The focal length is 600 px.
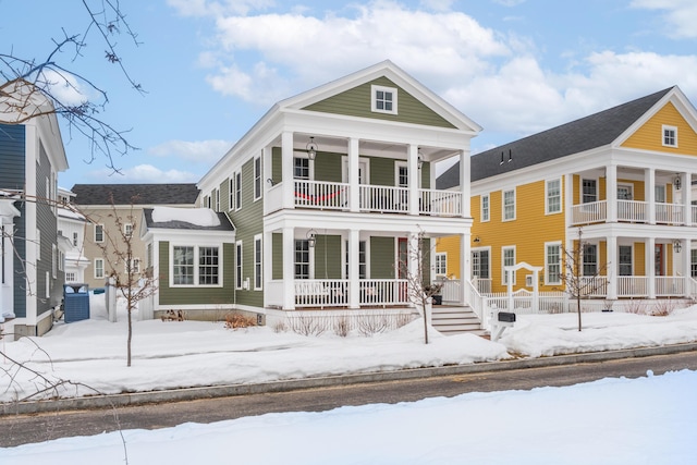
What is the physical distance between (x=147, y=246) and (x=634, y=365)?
19.9 metres

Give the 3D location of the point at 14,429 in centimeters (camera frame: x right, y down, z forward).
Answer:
(-473, 279, 856)

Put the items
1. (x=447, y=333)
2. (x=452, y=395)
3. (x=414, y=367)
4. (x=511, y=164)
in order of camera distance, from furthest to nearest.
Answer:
(x=511, y=164)
(x=447, y=333)
(x=414, y=367)
(x=452, y=395)

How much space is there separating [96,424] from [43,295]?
487 inches

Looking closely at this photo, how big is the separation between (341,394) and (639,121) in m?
20.3

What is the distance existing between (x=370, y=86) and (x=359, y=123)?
1449 millimetres

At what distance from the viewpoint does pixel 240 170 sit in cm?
2441

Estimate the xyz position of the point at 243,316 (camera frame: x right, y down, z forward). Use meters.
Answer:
(-3.75, 2.99, 21.56)

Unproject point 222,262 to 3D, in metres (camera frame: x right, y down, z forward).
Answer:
(-5.01, 1.21, 24.06)

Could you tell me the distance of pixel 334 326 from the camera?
696 inches

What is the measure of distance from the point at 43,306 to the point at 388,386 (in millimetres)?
11996

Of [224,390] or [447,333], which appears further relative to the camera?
[447,333]

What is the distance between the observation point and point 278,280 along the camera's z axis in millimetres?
19172

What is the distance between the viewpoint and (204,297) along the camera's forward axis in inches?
924

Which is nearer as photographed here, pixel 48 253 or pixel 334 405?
pixel 334 405

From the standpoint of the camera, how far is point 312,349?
14.3 m

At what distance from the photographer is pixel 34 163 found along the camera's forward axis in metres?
16.4

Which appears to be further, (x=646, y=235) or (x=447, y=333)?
(x=646, y=235)

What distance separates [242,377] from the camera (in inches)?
457

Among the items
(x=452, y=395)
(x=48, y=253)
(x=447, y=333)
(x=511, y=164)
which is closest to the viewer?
(x=452, y=395)

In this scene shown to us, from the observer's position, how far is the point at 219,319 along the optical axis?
23.7 meters

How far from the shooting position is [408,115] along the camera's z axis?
20.2 metres

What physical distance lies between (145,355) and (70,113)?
465 inches
